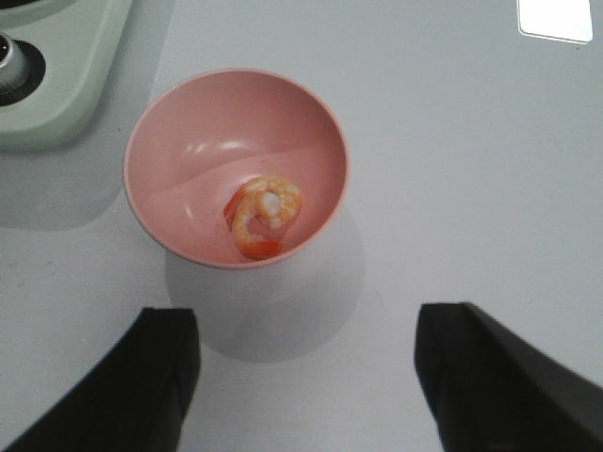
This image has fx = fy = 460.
Along the camera's viewing axis, pixel (x=257, y=27) is 396 mm out.
Between pixel (x=419, y=105) and pixel (x=223, y=340), the one lying at greater depth is pixel (x=419, y=105).
As far as I can tell, pixel (x=154, y=373) is 88 mm from the camera.
